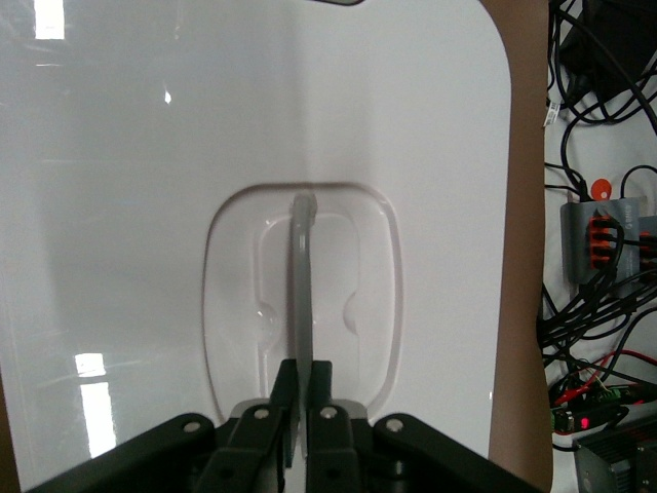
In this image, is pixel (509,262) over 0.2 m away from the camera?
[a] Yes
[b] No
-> [a]
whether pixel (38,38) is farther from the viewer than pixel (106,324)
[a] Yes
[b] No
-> [b]
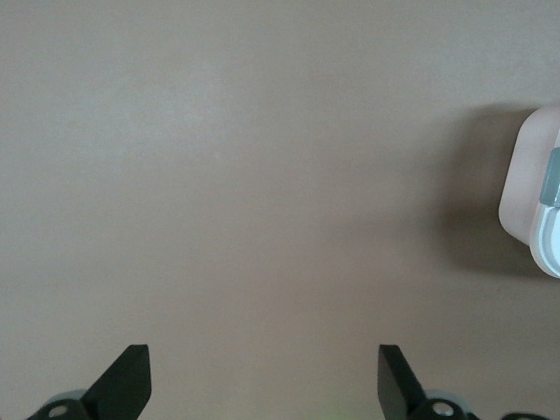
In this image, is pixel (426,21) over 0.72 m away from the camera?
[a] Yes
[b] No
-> [b]
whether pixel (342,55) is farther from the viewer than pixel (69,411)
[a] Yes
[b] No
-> [a]
